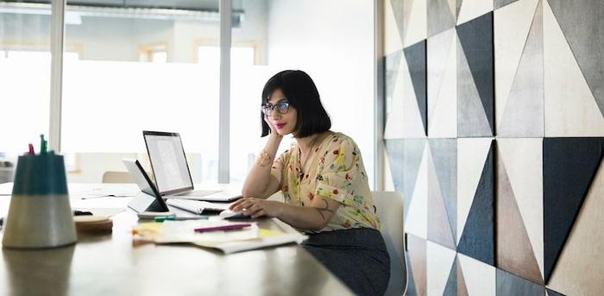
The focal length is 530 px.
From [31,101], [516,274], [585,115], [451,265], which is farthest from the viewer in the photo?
[31,101]

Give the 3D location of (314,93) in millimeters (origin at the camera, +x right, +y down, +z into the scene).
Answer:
(48, -208, 2035)

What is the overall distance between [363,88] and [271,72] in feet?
2.31

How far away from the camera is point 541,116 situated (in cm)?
214

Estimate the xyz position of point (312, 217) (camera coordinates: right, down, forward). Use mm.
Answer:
(34, 216, 1663)

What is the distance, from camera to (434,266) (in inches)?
122

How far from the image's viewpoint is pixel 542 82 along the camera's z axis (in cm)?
214

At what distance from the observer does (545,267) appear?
212cm

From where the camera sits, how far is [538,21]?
7.09ft

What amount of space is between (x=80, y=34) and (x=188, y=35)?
763 mm

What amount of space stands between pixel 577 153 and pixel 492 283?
0.84 meters

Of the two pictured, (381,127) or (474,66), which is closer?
(474,66)

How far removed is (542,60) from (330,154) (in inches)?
39.0

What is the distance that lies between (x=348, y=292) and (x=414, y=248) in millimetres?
2740

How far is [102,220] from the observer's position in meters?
1.23

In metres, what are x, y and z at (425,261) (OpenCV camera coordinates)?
(0.75, 0.68, 3.20)

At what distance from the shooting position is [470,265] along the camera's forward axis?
8.82 ft

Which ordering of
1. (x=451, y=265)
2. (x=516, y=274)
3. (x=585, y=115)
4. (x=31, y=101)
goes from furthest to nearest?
(x=31, y=101), (x=451, y=265), (x=516, y=274), (x=585, y=115)

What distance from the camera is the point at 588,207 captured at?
1902 millimetres

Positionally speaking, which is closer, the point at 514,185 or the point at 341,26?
the point at 514,185

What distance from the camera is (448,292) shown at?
2924 millimetres

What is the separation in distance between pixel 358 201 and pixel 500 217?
928mm

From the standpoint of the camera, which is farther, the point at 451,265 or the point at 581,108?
the point at 451,265
